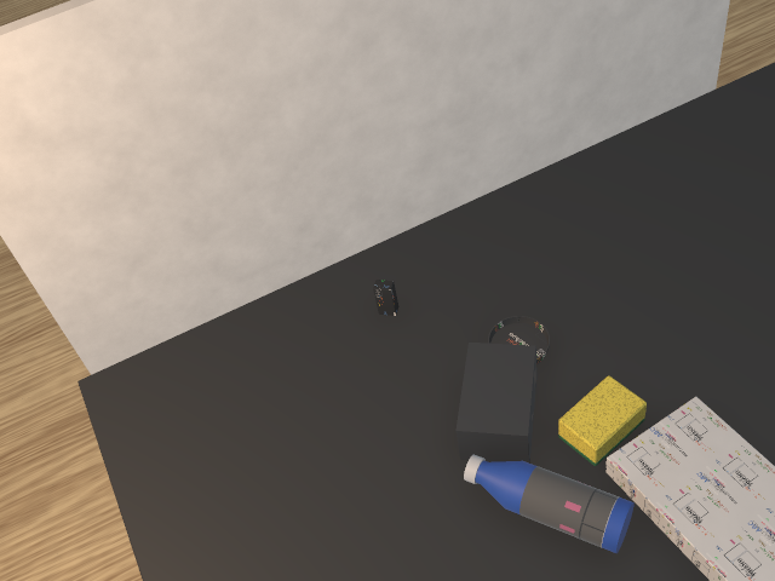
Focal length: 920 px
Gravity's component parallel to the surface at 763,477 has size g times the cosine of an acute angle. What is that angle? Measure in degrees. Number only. 90
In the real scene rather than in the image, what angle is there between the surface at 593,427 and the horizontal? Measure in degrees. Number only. 0
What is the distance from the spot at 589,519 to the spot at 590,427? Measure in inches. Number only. 4.7
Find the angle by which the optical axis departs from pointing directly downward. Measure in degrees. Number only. 42
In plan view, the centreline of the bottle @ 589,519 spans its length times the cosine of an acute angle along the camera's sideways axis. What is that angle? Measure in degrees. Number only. 28
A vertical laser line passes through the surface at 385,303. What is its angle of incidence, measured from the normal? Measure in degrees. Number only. 90
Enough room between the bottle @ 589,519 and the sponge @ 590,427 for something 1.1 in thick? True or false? true
